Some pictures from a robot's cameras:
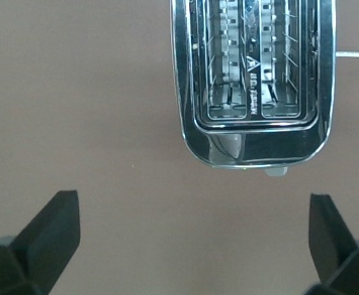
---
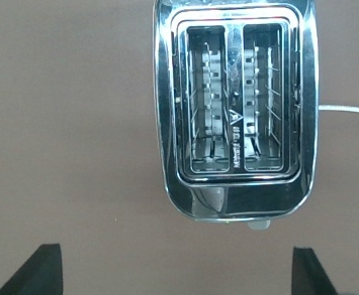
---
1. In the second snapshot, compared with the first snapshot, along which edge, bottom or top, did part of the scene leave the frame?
Bottom.
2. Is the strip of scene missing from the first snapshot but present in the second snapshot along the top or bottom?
Top.
